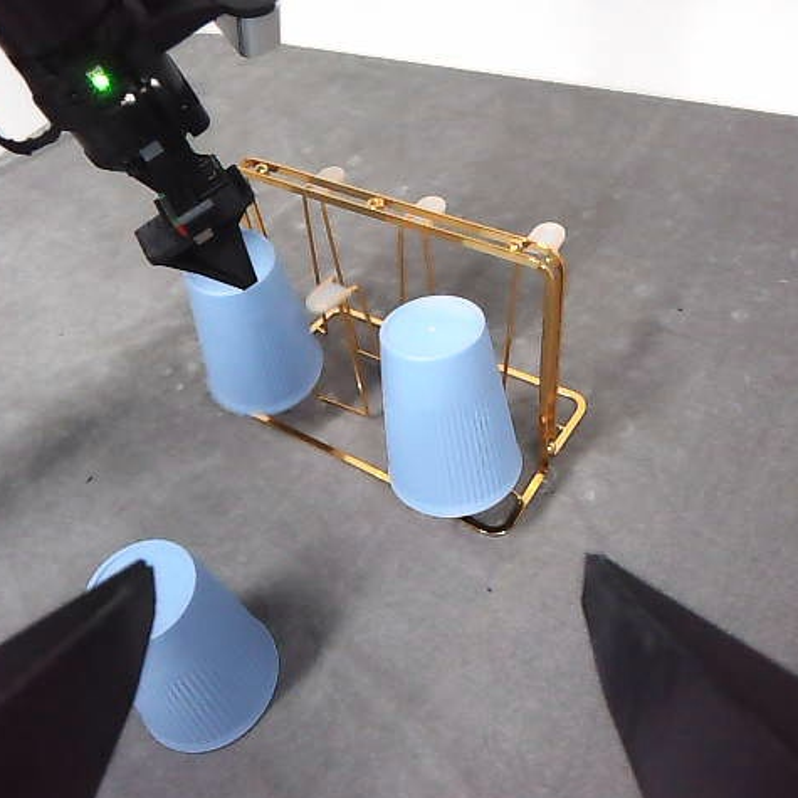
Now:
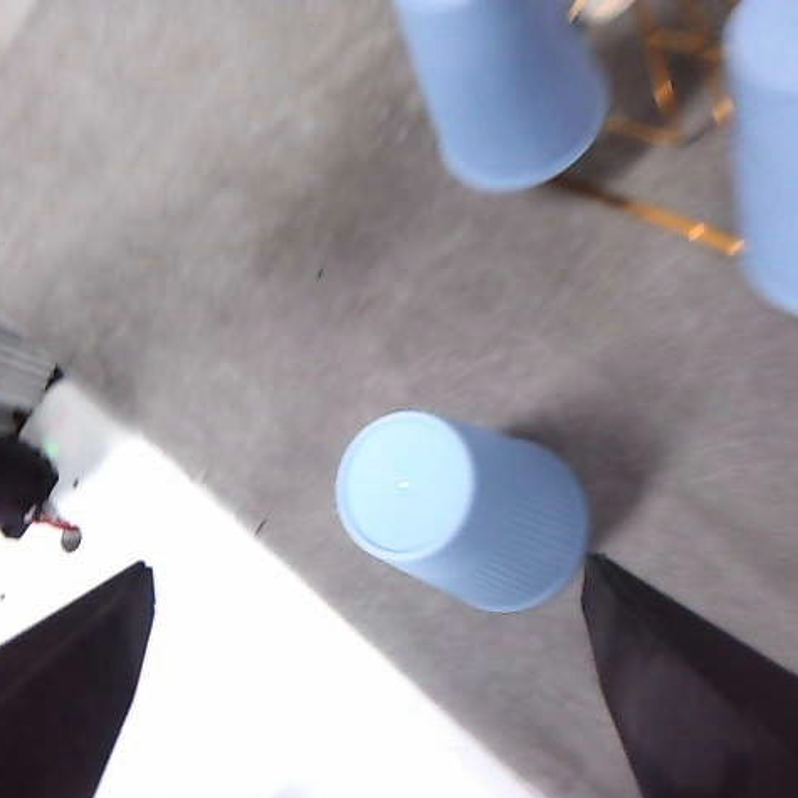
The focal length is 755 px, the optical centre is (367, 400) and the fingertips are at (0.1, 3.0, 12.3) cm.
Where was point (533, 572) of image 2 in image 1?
[231, 704]
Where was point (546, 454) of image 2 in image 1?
[255, 620]
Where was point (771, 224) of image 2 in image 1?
[399, 447]
